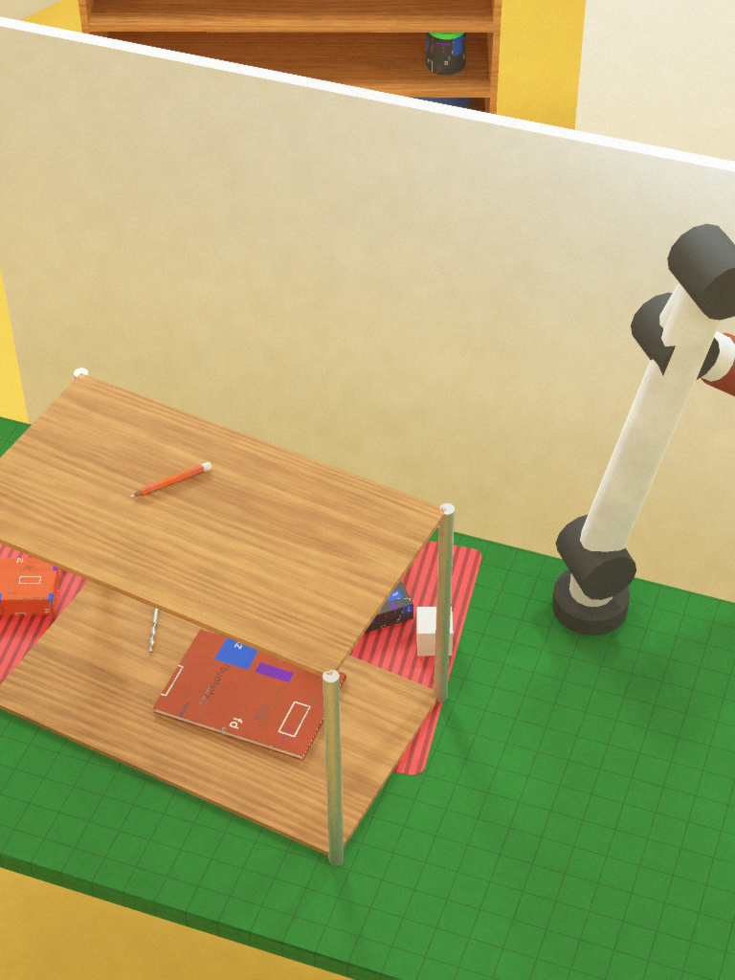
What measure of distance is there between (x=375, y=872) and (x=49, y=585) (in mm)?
565

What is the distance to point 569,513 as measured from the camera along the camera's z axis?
281.7cm

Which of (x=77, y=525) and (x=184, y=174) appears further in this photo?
(x=184, y=174)

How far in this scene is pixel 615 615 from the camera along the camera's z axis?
7.565 feet

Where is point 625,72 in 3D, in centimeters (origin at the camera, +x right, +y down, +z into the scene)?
(49.0, -79.3, 362.1)

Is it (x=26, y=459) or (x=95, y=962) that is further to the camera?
(x=95, y=962)

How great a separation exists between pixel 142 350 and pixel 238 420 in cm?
18.2

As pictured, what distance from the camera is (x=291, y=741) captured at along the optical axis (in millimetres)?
2193

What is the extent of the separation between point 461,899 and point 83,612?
1.986ft

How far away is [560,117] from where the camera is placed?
176.75 inches

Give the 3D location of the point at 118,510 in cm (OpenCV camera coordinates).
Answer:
(-26.6, 2.2, 203.2)

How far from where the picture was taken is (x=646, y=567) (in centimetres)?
283.9

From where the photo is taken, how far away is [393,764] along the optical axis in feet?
7.154

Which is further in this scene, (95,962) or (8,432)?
(95,962)

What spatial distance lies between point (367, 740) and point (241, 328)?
31.75 inches

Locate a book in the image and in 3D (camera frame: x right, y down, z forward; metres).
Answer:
(245, 696), at (-0.143, 0.242, 2.239)

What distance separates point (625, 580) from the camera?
2275mm

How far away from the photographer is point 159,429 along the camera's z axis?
6.956 ft
